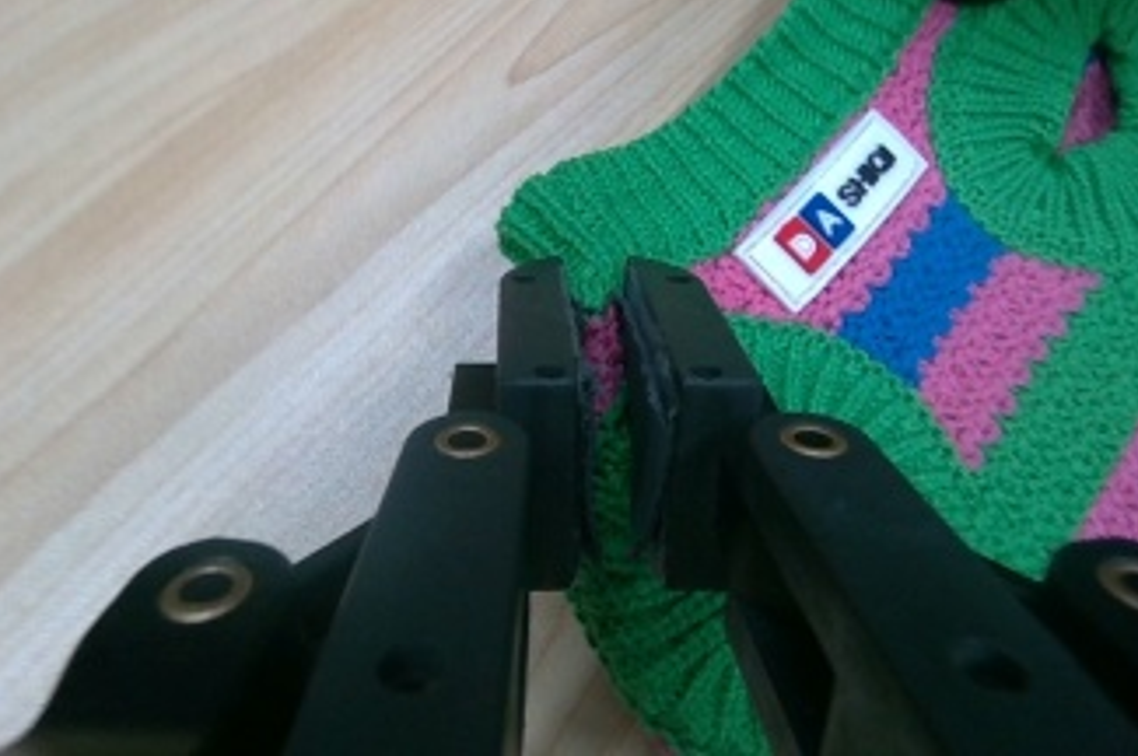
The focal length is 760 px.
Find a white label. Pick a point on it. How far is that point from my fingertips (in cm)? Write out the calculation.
Where the fingertips would meet: at (607, 349), depth ≈ 11.2 cm
White label: at (831, 211), depth ≈ 12.1 cm
Forward = object depth - fingertip depth = 12.1 - 11.2 = 0.9 cm
Right of the fingertips ≈ 3.6 cm
Down from the fingertips ≈ -2.2 cm
Straight-line distance = √(forward² + right² + down²) = √(0.9² + 3.6² + (-2.2)²) = 4.3 cm
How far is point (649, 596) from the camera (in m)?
0.092
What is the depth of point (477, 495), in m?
0.067
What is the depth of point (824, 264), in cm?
11.7
